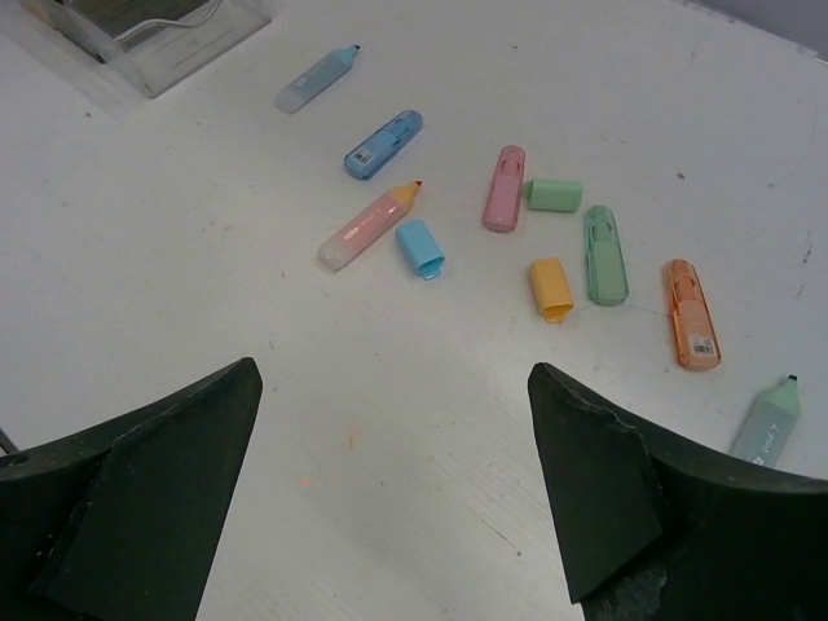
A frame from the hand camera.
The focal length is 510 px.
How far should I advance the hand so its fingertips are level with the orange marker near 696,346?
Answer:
Roughly 11.8 cm ahead of the tips.
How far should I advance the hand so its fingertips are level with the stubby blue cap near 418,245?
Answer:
Roughly 19.5 cm ahead of the tips.
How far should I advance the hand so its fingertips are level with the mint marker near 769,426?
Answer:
Roughly 6.6 cm ahead of the tips.
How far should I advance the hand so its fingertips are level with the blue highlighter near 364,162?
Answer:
Roughly 27.9 cm ahead of the tips.
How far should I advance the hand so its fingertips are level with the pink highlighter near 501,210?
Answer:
Roughly 23.1 cm ahead of the tips.
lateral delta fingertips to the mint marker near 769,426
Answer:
Something like 22.8 cm to the right.
